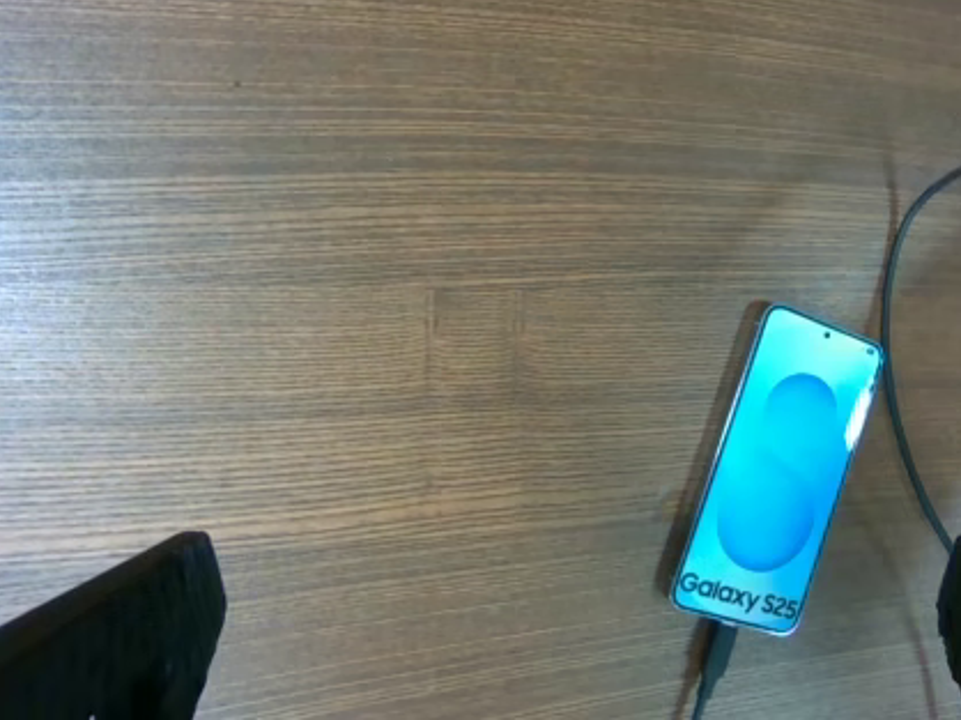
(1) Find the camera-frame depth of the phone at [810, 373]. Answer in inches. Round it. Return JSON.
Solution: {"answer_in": 14}
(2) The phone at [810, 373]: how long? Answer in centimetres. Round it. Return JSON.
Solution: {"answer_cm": 14}
